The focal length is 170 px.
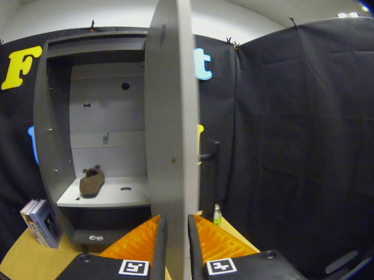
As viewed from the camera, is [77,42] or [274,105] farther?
[274,105]

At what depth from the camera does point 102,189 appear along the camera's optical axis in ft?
1.856

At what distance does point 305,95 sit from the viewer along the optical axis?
71.7cm

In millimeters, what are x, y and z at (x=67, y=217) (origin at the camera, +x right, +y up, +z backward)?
(-436, -325, -465)

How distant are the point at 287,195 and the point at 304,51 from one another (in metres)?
0.925

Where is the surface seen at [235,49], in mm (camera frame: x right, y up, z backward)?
(366, 758, -1080)

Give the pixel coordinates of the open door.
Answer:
[171, 120]

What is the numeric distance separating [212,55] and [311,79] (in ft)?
2.122

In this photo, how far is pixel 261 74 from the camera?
37.57 inches

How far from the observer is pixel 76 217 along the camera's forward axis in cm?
54.7

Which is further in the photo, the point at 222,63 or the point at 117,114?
the point at 222,63

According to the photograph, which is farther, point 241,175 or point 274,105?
point 241,175

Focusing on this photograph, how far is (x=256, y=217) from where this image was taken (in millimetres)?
1010

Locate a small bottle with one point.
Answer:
(217,214)

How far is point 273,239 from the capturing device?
83.0cm

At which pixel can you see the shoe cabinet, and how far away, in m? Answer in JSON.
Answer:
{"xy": [51, 120], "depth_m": 0.452}

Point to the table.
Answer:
(31,262)

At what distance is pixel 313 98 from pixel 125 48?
0.862m

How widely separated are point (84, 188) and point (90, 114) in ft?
1.189

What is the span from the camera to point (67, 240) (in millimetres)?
532

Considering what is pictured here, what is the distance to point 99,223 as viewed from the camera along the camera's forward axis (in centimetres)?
58.7
